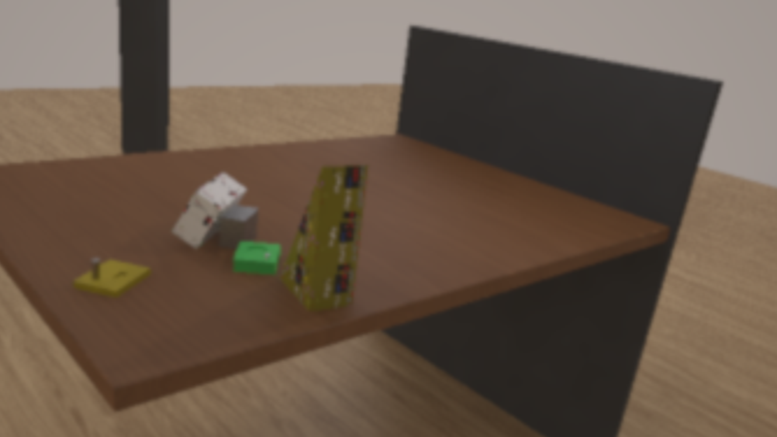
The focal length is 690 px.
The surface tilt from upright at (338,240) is 0°.
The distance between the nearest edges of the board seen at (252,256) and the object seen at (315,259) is 1.2 centimeters.
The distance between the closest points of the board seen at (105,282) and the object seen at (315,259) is 16.9 centimeters.
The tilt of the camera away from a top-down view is 71°.
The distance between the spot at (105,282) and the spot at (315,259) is 26.3 centimeters.
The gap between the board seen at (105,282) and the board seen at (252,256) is 10.9 centimeters.
